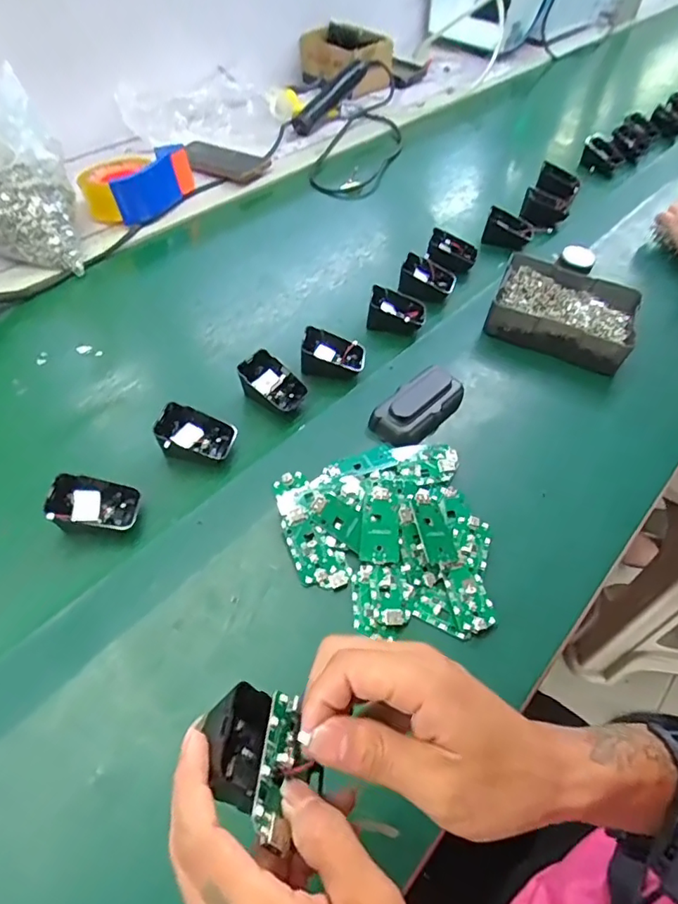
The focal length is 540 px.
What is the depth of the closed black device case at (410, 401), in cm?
54.3
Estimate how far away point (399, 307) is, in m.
0.612
